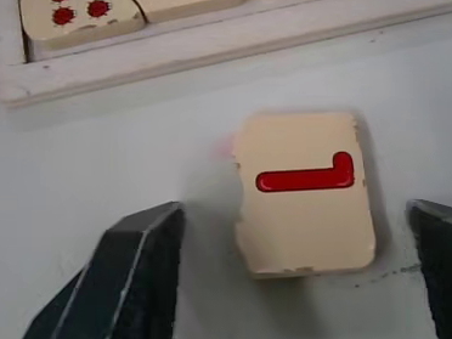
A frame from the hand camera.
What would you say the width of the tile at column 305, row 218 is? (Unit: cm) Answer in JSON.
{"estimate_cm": 2.6}

